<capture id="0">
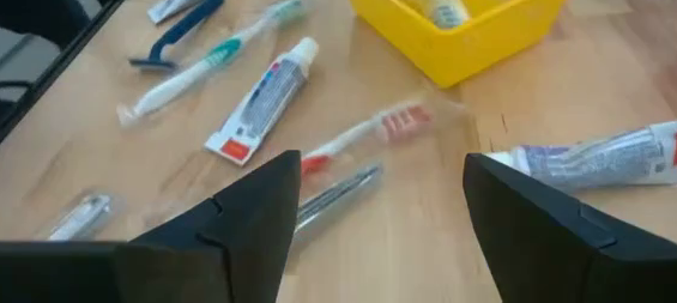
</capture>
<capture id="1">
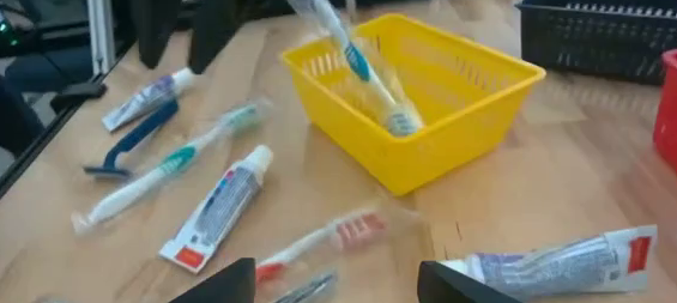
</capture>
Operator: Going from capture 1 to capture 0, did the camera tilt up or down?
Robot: Down
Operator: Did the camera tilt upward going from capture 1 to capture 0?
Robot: No
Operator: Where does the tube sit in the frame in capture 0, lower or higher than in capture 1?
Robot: Higher
